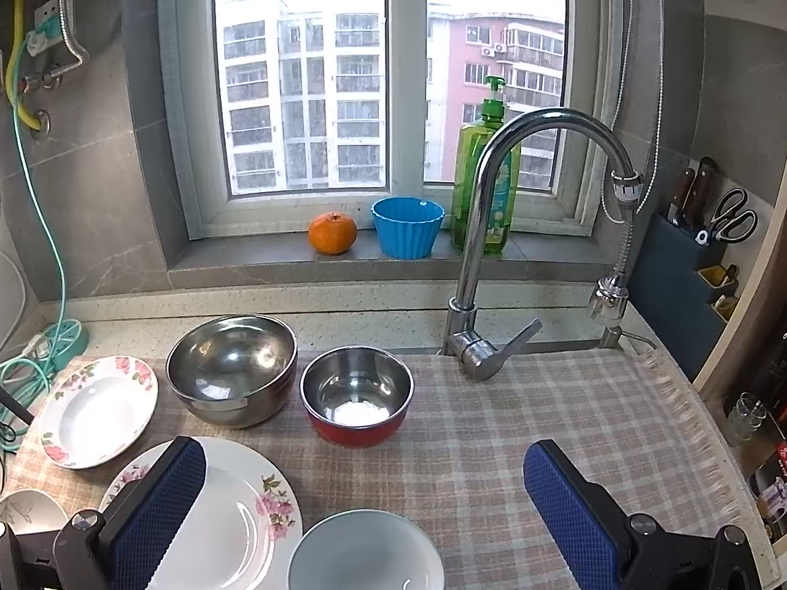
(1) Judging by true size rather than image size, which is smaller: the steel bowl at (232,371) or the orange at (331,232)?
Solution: the orange
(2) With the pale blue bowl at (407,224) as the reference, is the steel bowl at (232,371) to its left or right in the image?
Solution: left
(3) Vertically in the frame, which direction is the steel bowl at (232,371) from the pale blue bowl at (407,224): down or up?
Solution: down
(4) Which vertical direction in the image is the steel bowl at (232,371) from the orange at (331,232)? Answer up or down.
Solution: down
